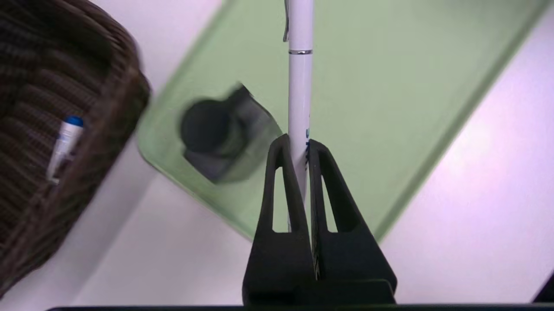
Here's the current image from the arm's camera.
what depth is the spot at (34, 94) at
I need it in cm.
The image puts the spot at (34, 94) at a depth of 30.7 cm.
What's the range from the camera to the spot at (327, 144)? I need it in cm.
In this image, the depth of the spot at (327, 144) is roughly 27.7 cm.
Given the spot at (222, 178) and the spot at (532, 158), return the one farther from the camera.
Given the spot at (222, 178) and the spot at (532, 158), the farther one from the lens is the spot at (532, 158).
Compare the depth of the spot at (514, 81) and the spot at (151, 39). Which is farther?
Between the spot at (151, 39) and the spot at (514, 81), the one that lies farther from the camera is the spot at (151, 39).
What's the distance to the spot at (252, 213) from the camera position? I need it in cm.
The distance between the camera and the spot at (252, 213) comes out to 28.2 cm.
